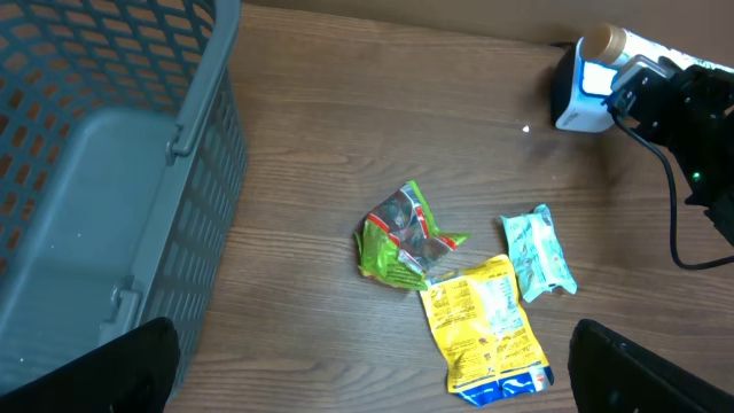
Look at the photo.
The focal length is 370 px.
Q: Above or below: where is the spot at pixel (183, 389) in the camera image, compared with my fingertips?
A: Below
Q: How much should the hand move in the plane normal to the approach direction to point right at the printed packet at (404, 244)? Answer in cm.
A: Right by 4.4 centimeters; down by 17.8 centimeters
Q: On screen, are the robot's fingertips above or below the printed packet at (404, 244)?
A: Below
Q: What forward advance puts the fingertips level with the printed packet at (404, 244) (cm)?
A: Roughly 33.3 centimeters
